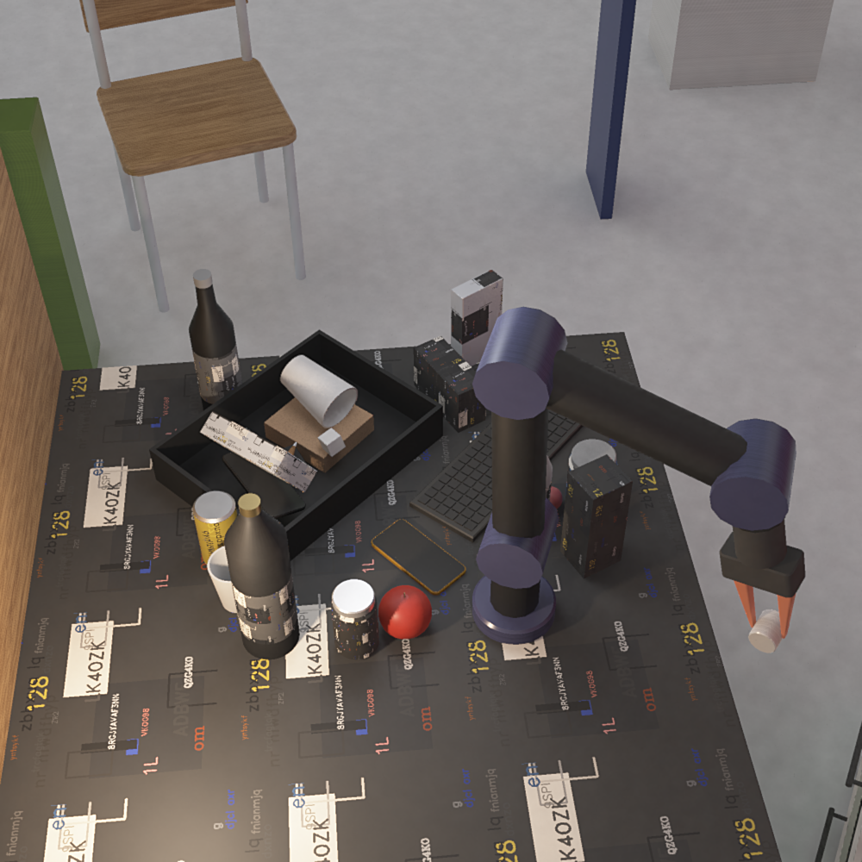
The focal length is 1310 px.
Operator: Let me check the distance from the cylinder at <766, 632> to the cup at <319, 390>. [feet] Number only.
Robot: 2.7
Operator: Which is nearer to the camera, would you say: the cup at <319, 390> or the spot at <73, 103>?
Robot: cup at <319, 390>
Operator: which is deeper the spot at <369, 360> or the cylinder at <766, 632>
Robot: spot at <369, 360>
Operator: The phone at <418, 557> from the spot at <73, 103>, distance, in feet? Number only.
Robot: 8.9
